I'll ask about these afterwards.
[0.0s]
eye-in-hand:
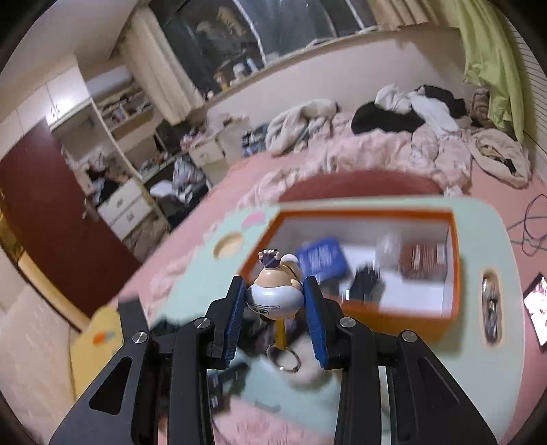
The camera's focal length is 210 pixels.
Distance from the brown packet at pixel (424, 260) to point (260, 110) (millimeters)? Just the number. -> 1646
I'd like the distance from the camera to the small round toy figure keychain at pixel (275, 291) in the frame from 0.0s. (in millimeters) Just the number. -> 101
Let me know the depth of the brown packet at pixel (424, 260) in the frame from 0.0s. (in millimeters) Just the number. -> 199
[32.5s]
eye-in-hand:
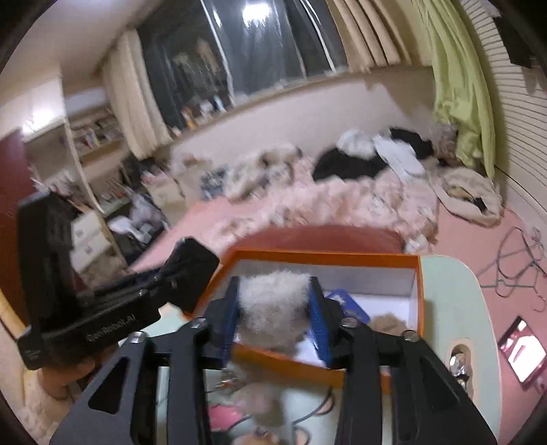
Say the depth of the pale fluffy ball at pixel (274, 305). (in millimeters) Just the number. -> 115
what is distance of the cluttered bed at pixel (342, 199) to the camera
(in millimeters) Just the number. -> 549
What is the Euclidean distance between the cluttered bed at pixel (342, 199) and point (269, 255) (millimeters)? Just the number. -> 357
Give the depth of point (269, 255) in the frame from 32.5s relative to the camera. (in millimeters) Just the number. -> 274
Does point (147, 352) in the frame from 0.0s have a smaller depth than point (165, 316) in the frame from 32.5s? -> yep
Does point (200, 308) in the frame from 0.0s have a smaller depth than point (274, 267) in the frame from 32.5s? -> nope
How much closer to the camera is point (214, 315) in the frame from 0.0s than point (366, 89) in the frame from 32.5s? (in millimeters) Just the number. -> 871
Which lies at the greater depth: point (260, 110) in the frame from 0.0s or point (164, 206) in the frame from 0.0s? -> point (164, 206) in the frame from 0.0s
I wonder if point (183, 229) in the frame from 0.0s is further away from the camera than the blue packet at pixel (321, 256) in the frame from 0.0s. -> yep
